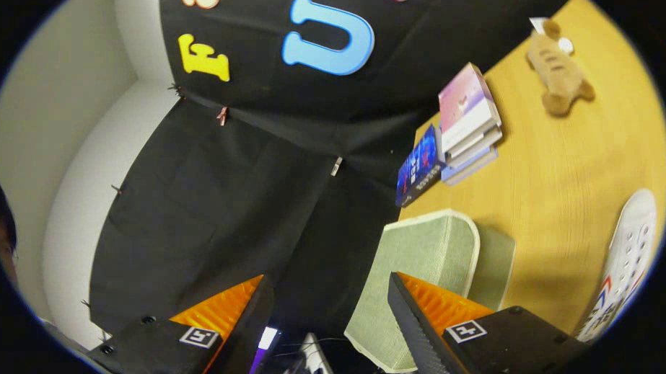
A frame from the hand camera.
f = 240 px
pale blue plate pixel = pale blue plate not found
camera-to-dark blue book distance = 69 cm
